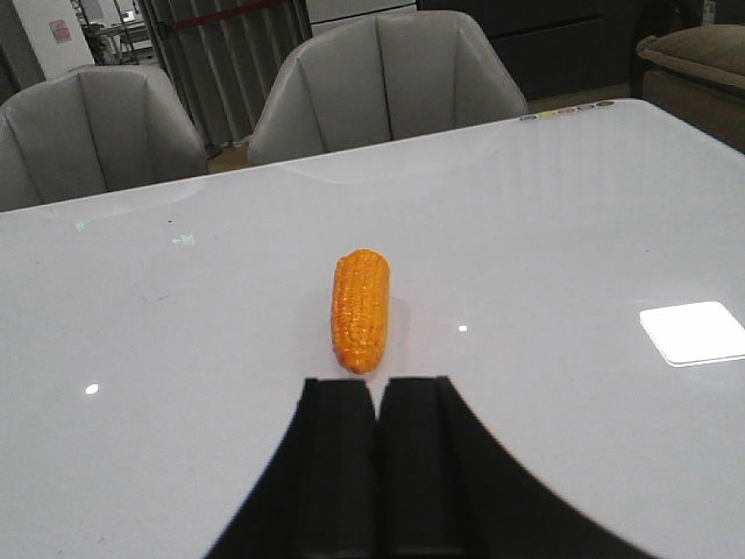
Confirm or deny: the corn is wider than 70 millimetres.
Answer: no
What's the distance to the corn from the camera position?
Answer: around 446 millimetres
